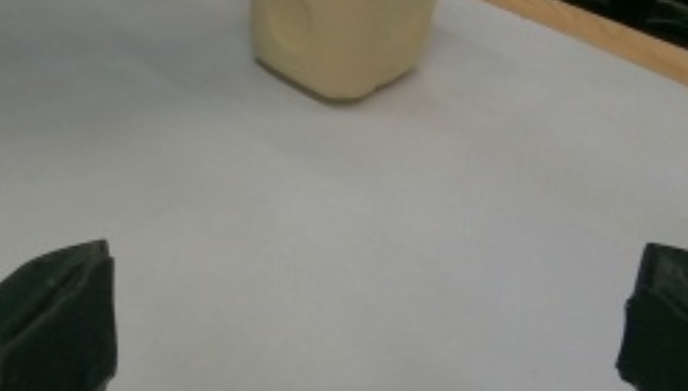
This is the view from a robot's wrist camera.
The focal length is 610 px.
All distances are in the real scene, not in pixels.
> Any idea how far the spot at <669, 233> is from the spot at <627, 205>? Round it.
About 2 centimeters.
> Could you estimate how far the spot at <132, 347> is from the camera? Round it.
I'd say 21 centimeters.
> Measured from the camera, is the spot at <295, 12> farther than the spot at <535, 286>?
yes
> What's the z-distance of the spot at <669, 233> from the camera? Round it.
I'd estimate 28 centimeters.
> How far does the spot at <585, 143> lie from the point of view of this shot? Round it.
It's about 33 centimeters away.
